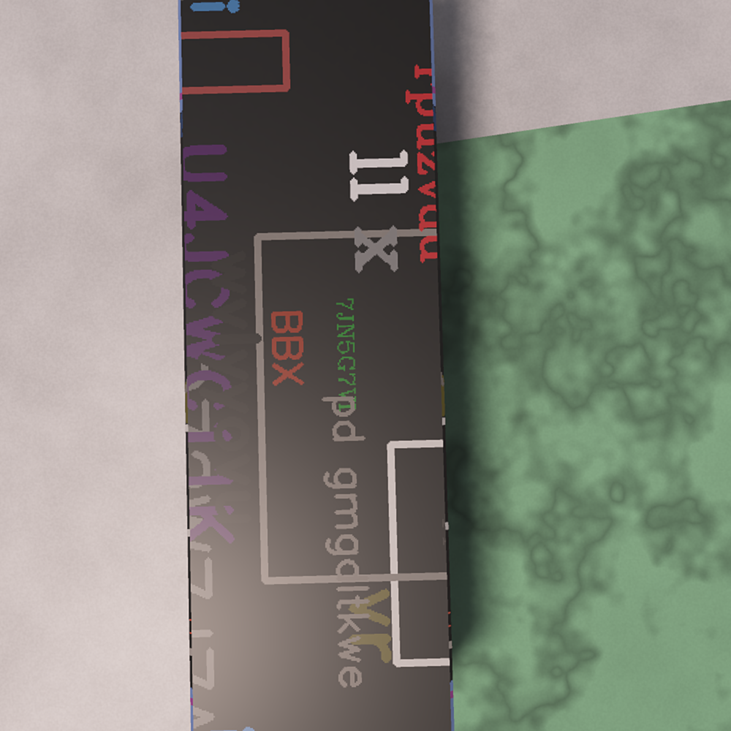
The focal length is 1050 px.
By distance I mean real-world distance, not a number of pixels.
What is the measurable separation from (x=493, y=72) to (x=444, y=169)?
0.04 meters

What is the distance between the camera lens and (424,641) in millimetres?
259

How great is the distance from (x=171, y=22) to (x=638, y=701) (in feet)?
0.86

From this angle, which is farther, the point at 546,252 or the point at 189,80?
the point at 546,252

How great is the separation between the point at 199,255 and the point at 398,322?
2.08 inches

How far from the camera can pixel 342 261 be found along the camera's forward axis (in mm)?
264

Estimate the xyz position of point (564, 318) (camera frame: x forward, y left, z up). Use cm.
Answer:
(33.6, -6.4, 1.5)

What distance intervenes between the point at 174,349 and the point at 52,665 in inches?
4.20

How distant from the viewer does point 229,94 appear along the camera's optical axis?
26.6 centimetres

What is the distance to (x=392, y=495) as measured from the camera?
0.857 ft

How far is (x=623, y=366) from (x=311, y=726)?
0.15m

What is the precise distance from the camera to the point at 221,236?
264 mm

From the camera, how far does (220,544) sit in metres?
0.26

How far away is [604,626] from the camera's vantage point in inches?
13.03

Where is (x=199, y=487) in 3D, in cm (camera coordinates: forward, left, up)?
(26.1, 4.1, -3.0)

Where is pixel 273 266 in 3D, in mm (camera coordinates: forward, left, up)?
(264, 23, 25)

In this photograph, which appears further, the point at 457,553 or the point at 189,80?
the point at 457,553

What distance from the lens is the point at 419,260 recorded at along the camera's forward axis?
264 millimetres

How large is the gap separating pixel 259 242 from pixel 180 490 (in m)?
0.10

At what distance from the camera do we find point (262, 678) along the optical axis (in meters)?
0.26

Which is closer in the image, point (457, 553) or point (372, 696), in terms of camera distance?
point (372, 696)
